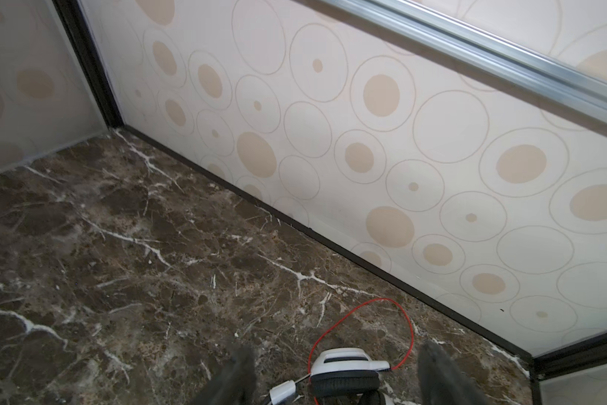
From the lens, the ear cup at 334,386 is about 13 inches away.
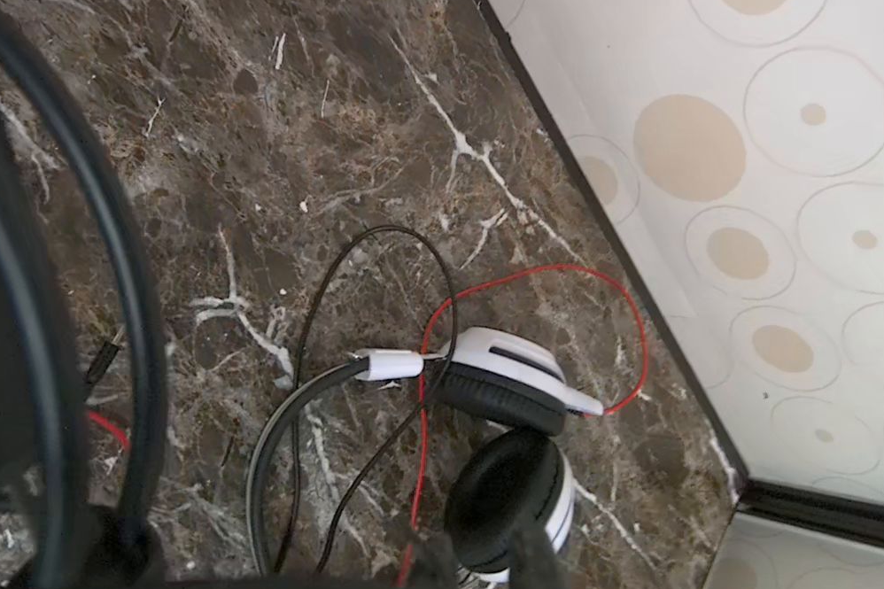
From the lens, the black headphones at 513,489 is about 16 inches away.
